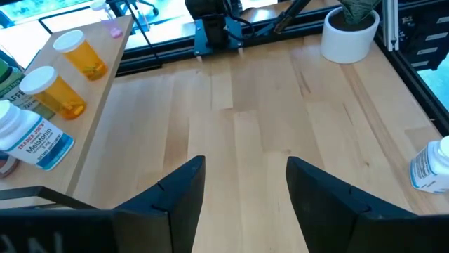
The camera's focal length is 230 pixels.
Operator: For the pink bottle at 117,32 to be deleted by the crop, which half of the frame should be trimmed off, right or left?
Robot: left
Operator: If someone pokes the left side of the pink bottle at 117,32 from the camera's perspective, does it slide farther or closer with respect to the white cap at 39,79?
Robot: farther
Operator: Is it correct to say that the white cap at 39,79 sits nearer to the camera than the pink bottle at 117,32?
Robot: yes
